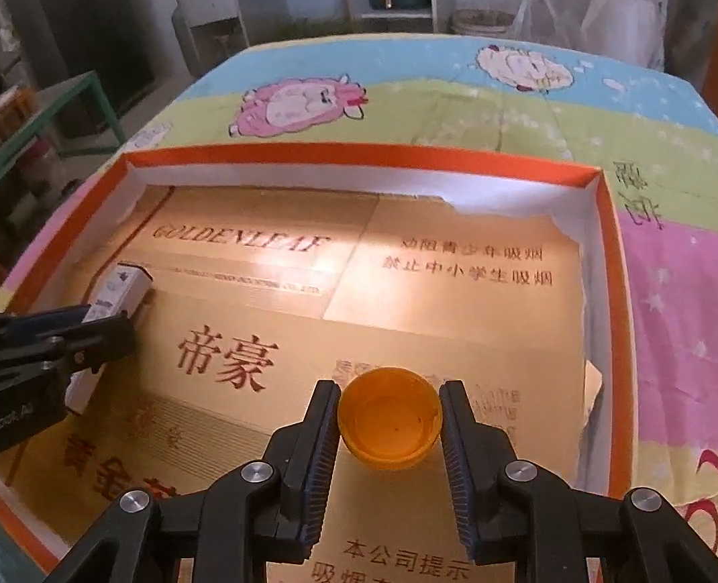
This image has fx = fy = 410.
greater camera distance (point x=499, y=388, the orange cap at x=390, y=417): point x=499, y=388
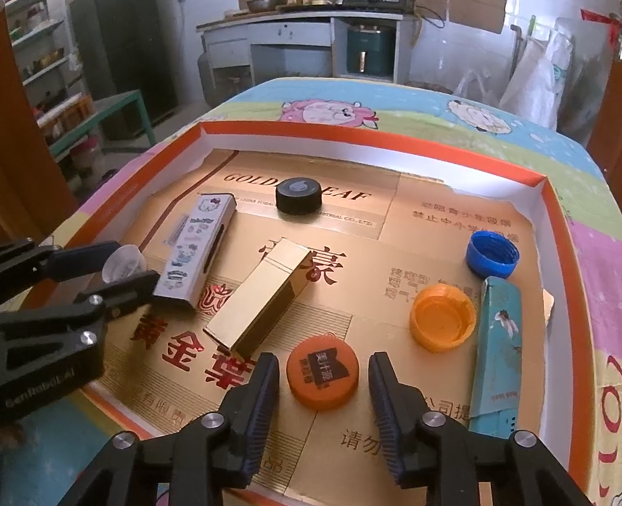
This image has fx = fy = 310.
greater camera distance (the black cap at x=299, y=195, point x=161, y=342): the black cap at x=299, y=195
